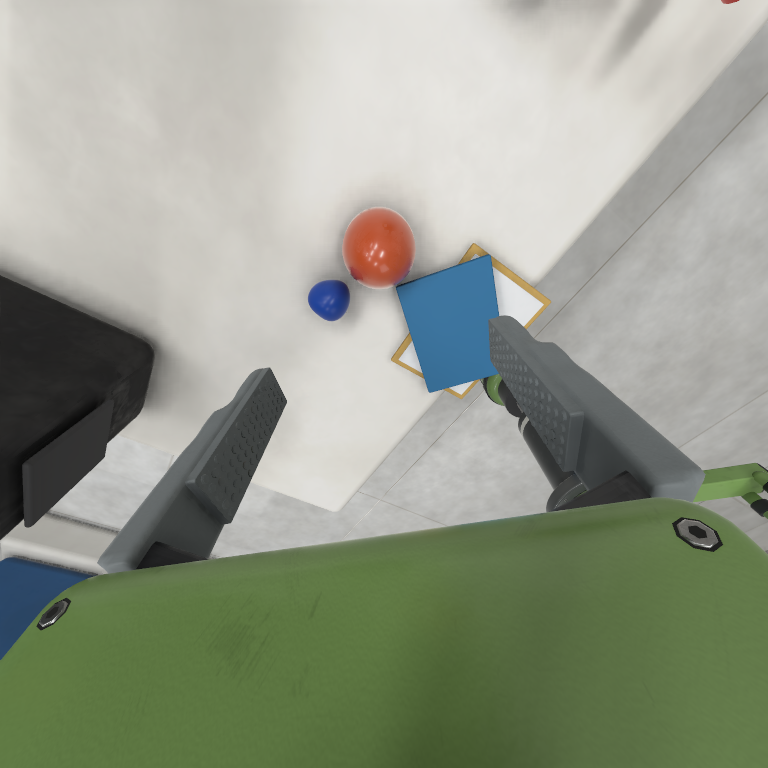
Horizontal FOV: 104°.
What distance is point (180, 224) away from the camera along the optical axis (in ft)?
1.353

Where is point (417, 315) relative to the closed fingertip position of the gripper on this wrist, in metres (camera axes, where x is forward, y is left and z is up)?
(0.316, -0.054, 0.096)

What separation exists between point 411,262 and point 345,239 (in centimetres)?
8.9

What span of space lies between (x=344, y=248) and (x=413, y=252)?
0.292 feet

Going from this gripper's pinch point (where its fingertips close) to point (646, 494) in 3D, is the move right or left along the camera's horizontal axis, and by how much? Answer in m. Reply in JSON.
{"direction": "right", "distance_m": 0.052}

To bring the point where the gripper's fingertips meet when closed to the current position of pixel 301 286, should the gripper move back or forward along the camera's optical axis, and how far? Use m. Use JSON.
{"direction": "forward", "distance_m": 0.312}

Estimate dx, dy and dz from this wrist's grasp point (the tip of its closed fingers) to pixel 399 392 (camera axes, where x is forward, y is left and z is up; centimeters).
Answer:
(41.8, -3.1, -2.6)

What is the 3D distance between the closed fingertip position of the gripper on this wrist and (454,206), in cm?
35.8

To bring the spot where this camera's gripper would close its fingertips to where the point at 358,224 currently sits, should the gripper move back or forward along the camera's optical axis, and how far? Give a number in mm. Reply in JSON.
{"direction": "forward", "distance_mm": 218}

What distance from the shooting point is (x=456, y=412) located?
1536 millimetres

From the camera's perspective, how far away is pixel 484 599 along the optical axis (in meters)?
0.036

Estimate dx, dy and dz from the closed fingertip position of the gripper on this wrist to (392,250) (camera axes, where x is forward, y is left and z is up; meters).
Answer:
(0.211, -0.012, 0.150)

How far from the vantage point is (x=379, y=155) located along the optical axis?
1.224 ft

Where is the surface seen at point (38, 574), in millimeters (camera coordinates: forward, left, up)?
(1804, 2085, -1149)

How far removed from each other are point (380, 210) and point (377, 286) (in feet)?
0.292

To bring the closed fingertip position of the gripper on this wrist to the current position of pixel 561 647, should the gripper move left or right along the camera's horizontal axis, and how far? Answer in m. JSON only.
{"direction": "right", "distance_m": 0.021}

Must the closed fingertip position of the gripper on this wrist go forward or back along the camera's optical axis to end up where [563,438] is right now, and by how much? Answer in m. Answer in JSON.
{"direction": "back", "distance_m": 0.064}

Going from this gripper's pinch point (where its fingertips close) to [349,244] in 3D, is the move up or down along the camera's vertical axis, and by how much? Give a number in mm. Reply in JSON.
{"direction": "up", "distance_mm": 163}

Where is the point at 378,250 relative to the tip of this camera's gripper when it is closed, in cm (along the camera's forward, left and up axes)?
(20.6, 0.4, 14.8)

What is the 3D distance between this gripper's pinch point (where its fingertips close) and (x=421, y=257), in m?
0.344
